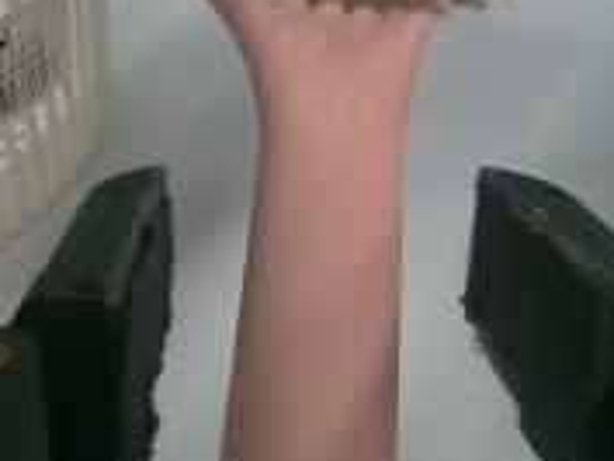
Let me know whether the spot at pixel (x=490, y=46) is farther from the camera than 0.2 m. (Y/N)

Y.

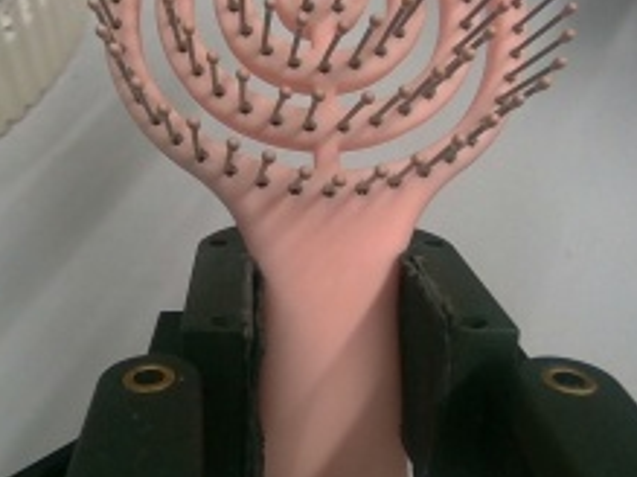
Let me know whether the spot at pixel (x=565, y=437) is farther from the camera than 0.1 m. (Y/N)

N.

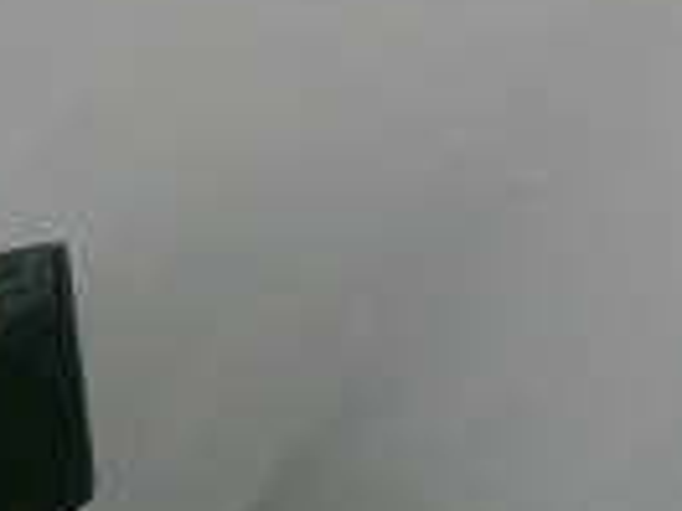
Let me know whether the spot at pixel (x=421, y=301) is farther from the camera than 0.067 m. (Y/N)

Y.

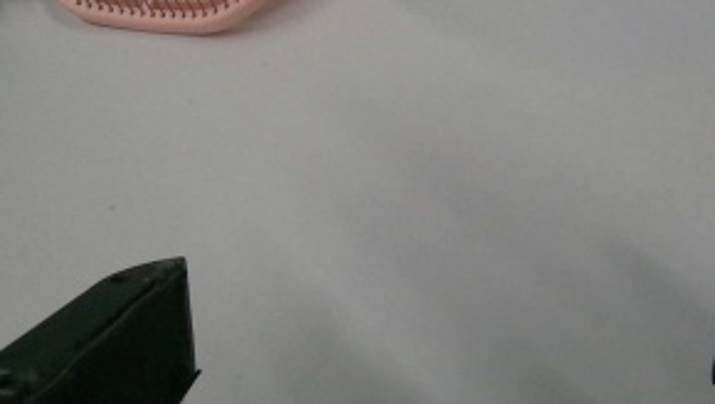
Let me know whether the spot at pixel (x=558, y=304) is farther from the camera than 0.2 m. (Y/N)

N.

